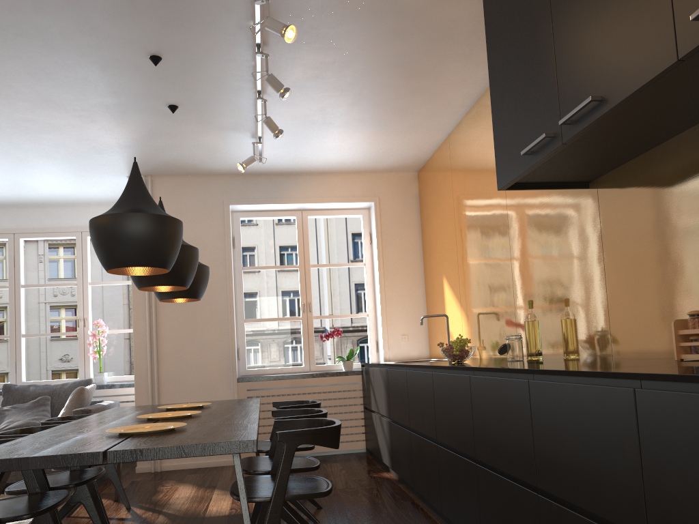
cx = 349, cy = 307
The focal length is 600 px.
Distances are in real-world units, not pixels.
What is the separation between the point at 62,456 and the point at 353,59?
280 cm

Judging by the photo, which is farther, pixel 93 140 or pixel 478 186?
pixel 93 140

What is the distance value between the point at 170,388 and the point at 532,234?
3.63 m

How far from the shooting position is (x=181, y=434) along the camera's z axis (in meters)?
2.56

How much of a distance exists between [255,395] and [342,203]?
2.08 m

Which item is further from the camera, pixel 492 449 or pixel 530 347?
pixel 530 347

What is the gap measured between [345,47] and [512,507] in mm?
2706

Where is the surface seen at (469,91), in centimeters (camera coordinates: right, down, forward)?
(85, -154, 428)

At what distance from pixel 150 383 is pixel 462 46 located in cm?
393

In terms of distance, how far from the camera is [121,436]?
262 cm

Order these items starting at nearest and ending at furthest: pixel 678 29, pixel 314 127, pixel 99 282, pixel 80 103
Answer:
pixel 678 29, pixel 80 103, pixel 314 127, pixel 99 282

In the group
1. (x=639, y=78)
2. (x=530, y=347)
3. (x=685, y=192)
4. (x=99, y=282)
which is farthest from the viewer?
(x=99, y=282)

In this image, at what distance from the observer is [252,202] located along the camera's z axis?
5906 mm

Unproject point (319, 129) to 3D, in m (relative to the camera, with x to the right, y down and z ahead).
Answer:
(-0.24, -1.43, 4.86)

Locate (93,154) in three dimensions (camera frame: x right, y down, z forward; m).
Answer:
(-2.17, -1.30, 5.12)

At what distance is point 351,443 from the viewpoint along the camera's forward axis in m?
5.85

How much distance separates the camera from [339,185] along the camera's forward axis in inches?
238

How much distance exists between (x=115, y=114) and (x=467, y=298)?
9.81 ft

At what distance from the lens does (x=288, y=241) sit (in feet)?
188

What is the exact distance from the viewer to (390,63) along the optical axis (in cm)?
381

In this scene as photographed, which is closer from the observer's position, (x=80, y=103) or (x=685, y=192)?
(x=685, y=192)

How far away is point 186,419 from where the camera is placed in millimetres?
3205

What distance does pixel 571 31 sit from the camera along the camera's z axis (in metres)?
2.20
